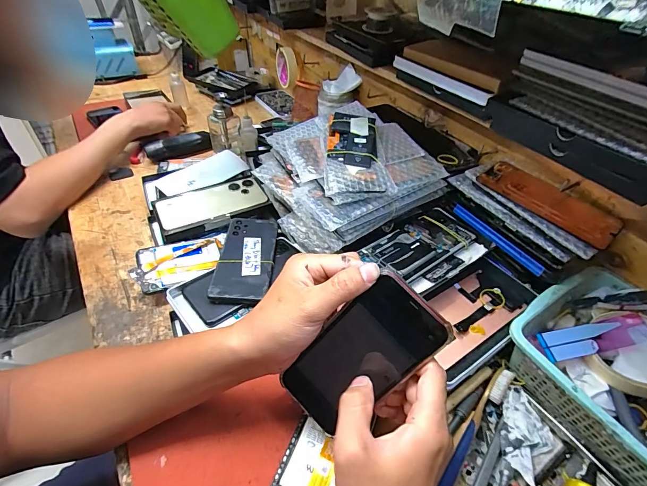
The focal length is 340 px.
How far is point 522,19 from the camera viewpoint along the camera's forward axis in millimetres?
438

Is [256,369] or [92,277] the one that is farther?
[92,277]

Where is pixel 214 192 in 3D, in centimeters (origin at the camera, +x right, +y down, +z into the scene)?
(-18.5, -8.5, 56.9)

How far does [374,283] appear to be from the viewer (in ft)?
0.889

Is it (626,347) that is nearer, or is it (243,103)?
(626,347)

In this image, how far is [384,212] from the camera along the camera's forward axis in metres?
0.428

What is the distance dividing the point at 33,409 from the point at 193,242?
0.828 feet

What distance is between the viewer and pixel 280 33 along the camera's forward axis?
85.6 centimetres

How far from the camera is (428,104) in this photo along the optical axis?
1.884 ft

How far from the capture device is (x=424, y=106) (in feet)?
1.904

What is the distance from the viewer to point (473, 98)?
0.422 m

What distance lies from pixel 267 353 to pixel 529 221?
33.7 cm

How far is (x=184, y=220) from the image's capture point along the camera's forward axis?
535 mm

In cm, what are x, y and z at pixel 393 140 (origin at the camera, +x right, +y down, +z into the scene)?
(10.0, -14.6, 47.8)

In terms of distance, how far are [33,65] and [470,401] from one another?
1.132 m

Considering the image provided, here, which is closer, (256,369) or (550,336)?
(256,369)

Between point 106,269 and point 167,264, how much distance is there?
0.100 metres

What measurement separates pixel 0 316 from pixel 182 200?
442 millimetres

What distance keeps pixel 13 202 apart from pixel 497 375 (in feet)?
2.272

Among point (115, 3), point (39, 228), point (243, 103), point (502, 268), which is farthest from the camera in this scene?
point (115, 3)

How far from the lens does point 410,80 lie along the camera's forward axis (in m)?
0.501

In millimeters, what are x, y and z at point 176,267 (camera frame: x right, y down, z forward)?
(-199, 33, 452)

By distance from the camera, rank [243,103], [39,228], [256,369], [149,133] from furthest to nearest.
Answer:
1. [243,103]
2. [149,133]
3. [39,228]
4. [256,369]
